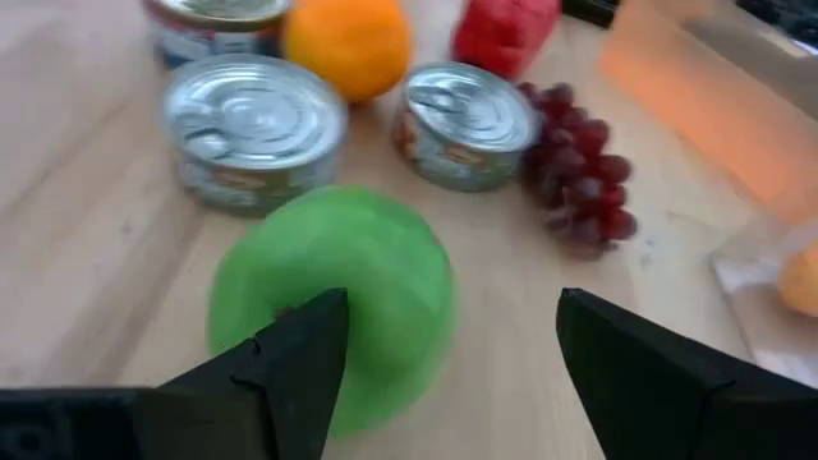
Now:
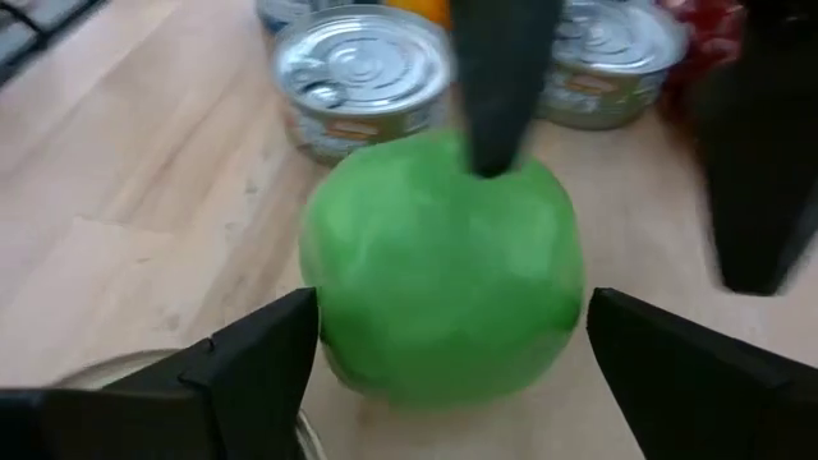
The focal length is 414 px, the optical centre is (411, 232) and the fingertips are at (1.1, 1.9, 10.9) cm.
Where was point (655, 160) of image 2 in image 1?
[512, 222]
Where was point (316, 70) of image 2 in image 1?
[206, 117]
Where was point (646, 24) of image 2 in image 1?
[511, 107]
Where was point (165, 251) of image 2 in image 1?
[18, 289]
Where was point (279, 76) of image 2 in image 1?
[167, 117]
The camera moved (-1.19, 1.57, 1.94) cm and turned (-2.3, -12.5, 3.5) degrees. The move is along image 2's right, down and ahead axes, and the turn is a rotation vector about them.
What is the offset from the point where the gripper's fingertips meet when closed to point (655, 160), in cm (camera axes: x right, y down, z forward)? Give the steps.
Same point in image 1: (512, 222)
Lens distortion: small
Without the rotation = (512, 222) rotated by (2.3, 12.5, -3.5) degrees = (614, 194)
Parallax in x = 614 − 655 = -41 px
Pixels from centre = 614 − 411 = 203 px
Depth = (focal length × move right − pixels from centre × move ahead) ÷ parallax = (414 × (-1.19) − 203 × 1.94) ÷ (-41) = (-492.66 − 393.82) ÷ (-41) = -886.48 ÷ (-41) = 21.6 cm
Right of the camera = (x − centre x) × depth ÷ focal length = (655 − 411) × 21.6 ÷ 414 = 12.7 cm
Down from the camera = (y − centre y) × depth ÷ focal length = (160 − 232) × 21.6 ÷ 414 = -3.8 cm
From the fingertips = (right, down, depth) − fingertips = (12.7, -3.8, 21.6) − (1.1, 1.9, 10.9) = (11.6, -5.7, 10.7) cm
Would closing now pinch that exact spot? no
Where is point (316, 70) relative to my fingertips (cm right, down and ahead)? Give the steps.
Same point in image 1: (206, 117)
Lens distortion: small
Without the rotation = (206, 117) rotated by (2.3, 12.5, -3.5) degrees = (301, 118)
Parallax in y = 118 − 70 = 48 px
Pixels from centre = 118 − 232 = -114 px
Depth = (focal length × move down − pixels from centre × move ahead) ÷ parallax = (414 × 1.57 − (-114) × 1.94) ÷ 48 = (649.98 − (-221.16)) ÷ 48 = 871.14 ÷ 48 = 18.1 cm
Right of the camera = (x − centre x) × depth ÷ focal length = (316 − 411) × 18.1 ÷ 414 = -4.2 cm
Down from the camera = (y − centre y) × depth ÷ focal length = (70 − 232) × 18.1 ÷ 414 = -7.1 cm
From the fingertips = (right, down, depth) − fingertips = (-4.2, -7.1, 18.1) − (1.1, 1.9, 10.9) = (-5.3, -9.0, 7.2) cm
Would closing now pinch that exact spot? no
